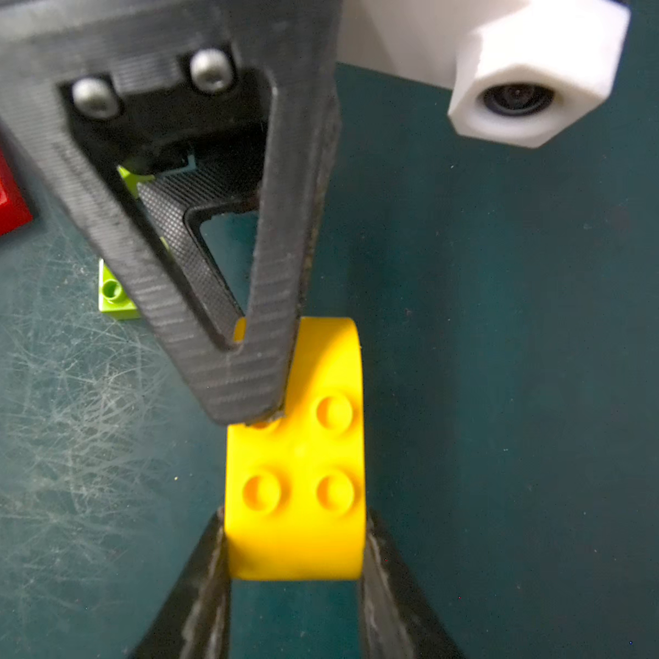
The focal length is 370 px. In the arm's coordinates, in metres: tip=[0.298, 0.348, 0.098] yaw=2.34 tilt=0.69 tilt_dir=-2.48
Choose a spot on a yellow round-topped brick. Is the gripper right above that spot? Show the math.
Yellow round-topped brick: at (298, 473)
Going straight down, the gripper lands at: (283, 535)
Gap right in the image ≈ 0.002 m
Gap up in the image ≈ 0.016 m
Image right, in the arm's axes = (cos(yaw), sin(yaw)) = (cos(2.34), sin(2.34)) = (-0.696, 0.718)
Image up, in the arm's axes = (-sin(yaw), cos(yaw)) = (-0.718, -0.696)
Move = gap right × image right + gap up × image up = 0.002 × (-0.696, 0.718) + 0.016 × (-0.718, -0.696) = (-0.013, -0.010) m
Goal = tip + move = (0.298, 0.348) + (-0.013, -0.010) = (0.285, 0.338) m
Length of the move = √((-0.013)² + (-0.010)²) = 0.016 m
Lined up (within 0.02 m)? 0.016 < 0.02, so yes
